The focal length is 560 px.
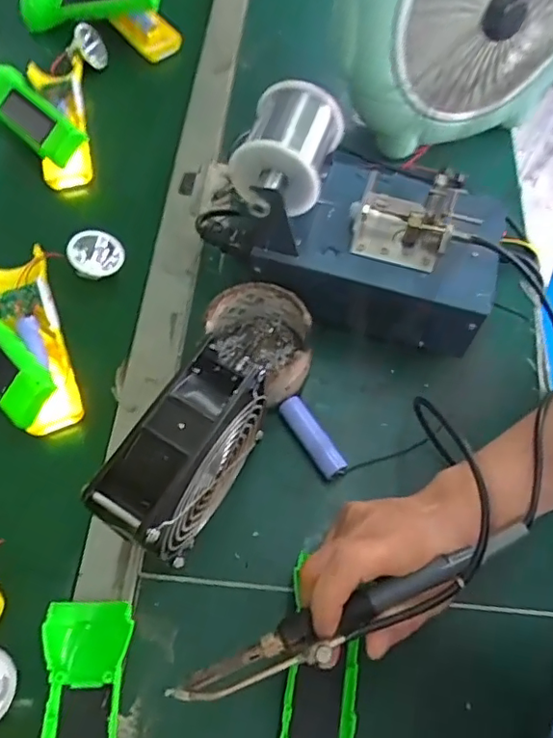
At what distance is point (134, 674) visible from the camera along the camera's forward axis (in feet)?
1.162

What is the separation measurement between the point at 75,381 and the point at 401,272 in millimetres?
263

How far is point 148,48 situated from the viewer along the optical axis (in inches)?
24.47

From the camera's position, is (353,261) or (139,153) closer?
(353,261)

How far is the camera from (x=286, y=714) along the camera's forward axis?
332 mm

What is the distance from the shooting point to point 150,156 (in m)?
0.684

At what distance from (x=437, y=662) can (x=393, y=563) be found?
118 millimetres

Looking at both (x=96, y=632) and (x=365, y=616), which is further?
(x=96, y=632)

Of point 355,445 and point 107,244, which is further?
point 107,244

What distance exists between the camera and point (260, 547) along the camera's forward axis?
389 mm

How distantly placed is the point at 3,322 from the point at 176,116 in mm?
357

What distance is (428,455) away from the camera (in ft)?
1.389

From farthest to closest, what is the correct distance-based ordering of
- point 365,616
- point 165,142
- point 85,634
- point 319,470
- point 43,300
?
point 165,142
point 43,300
point 319,470
point 85,634
point 365,616

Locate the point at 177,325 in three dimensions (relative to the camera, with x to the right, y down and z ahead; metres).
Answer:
(-0.082, -0.036, 0.465)

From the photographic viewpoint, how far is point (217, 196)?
0.521 metres

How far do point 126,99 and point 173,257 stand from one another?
277 mm

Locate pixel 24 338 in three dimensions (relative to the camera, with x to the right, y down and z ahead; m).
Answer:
(-0.194, -0.023, 0.433)

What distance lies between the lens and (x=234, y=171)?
39.0cm

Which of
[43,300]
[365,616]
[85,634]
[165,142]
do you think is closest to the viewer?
[365,616]

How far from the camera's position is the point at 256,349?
1.454 ft

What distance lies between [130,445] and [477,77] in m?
0.480

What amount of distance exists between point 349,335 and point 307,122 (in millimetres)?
170

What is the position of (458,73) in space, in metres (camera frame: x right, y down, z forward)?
(0.168, -0.273, 0.519)
